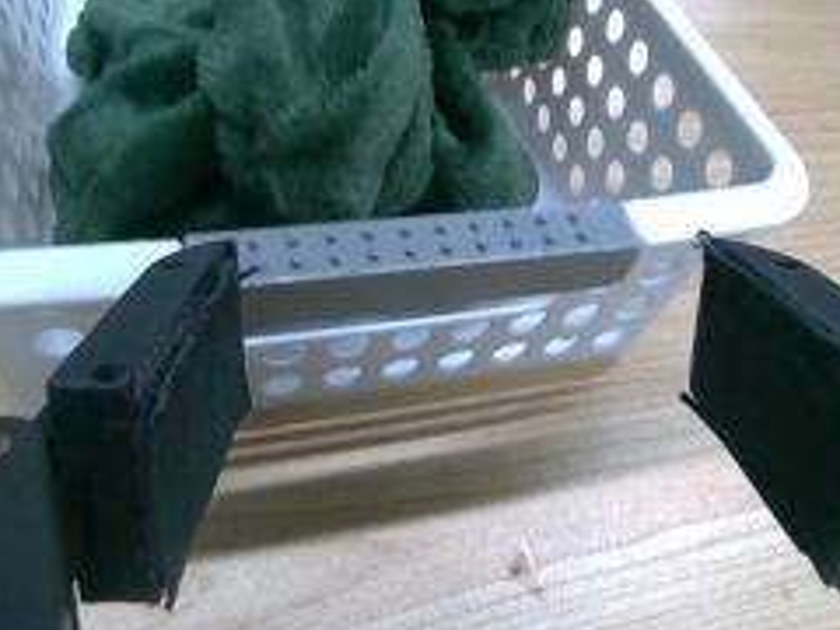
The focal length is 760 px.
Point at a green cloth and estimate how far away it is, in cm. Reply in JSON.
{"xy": [285, 103], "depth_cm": 15.1}
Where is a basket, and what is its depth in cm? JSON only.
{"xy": [414, 299], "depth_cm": 13.3}
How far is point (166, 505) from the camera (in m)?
0.071
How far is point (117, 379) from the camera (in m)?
0.069
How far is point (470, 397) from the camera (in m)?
0.195
